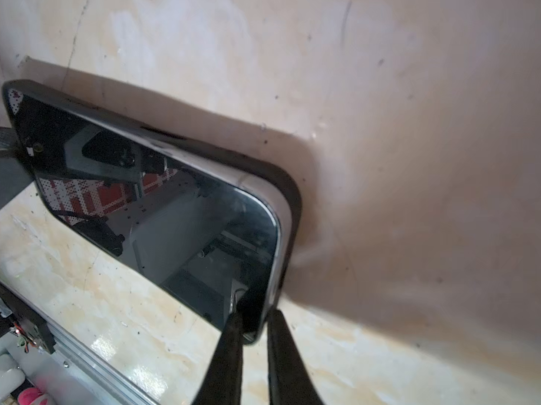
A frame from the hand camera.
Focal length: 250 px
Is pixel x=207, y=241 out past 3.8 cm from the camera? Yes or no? yes
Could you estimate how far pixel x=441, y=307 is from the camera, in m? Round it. about 0.08 m
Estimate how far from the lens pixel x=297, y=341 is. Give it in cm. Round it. about 11 cm
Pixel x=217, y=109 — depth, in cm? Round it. about 8 cm
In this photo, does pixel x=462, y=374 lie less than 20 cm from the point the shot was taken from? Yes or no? yes
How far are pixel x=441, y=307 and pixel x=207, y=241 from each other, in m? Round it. about 0.07 m
